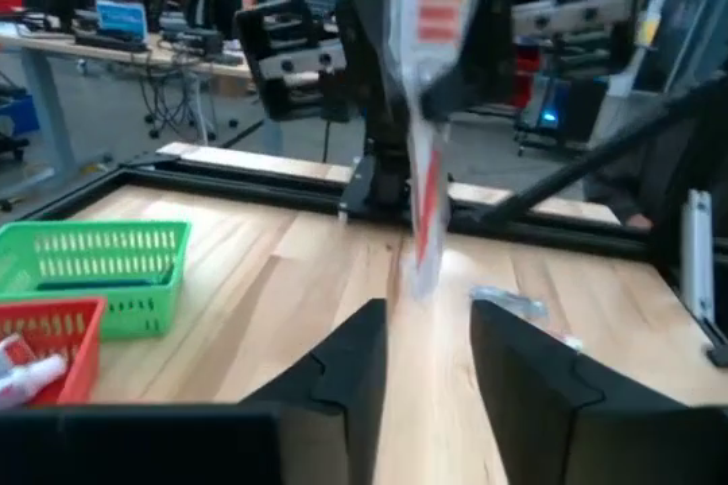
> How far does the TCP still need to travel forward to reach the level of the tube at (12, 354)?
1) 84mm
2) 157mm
2
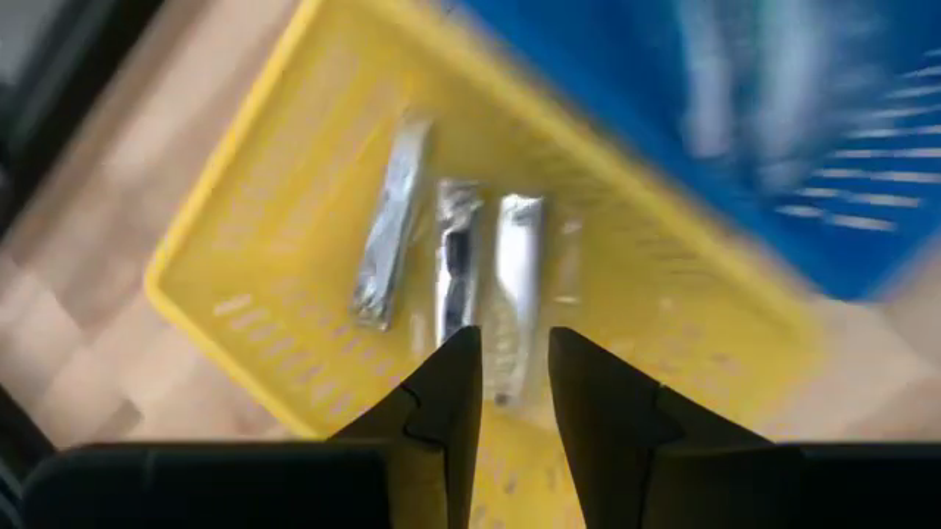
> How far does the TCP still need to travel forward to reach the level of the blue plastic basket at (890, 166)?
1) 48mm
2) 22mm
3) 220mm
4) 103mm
1
